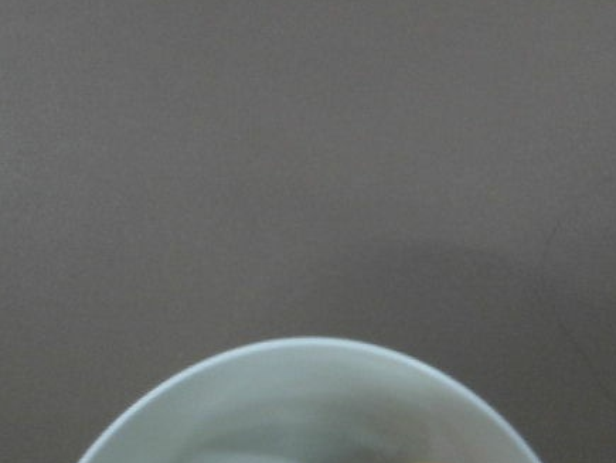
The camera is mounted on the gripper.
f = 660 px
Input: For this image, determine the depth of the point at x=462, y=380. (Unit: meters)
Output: ~0.192 m
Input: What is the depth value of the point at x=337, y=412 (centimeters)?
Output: ~17.2 cm
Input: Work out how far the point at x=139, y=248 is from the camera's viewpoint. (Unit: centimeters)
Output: ~20.0 cm
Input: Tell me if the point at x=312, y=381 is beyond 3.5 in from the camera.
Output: Yep
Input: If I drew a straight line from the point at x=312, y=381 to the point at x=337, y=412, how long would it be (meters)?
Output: ~0.013 m
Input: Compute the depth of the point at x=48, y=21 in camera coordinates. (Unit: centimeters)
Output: ~22.8 cm
